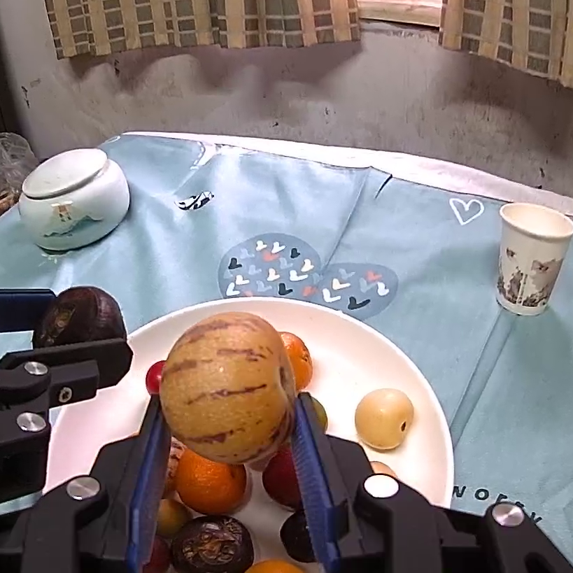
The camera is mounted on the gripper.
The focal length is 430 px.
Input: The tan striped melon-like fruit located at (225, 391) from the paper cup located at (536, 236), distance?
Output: 30cm
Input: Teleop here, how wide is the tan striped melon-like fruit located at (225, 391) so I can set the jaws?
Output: 3cm
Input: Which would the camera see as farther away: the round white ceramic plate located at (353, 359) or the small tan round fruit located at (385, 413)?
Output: The round white ceramic plate
